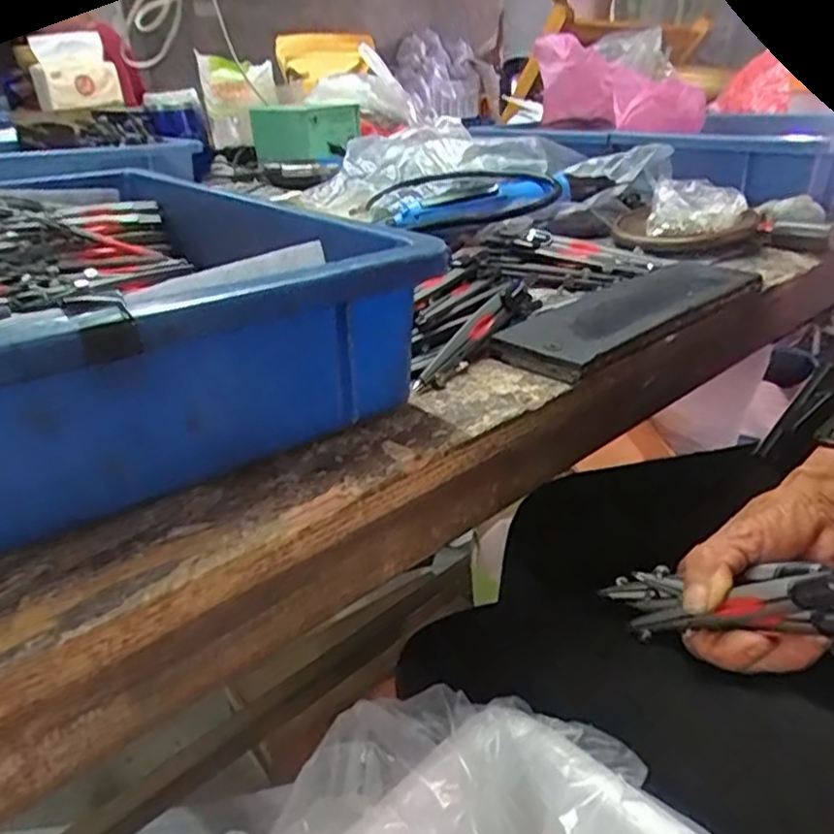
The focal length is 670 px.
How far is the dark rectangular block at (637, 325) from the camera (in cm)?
41.0
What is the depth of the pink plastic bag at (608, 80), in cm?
81.8
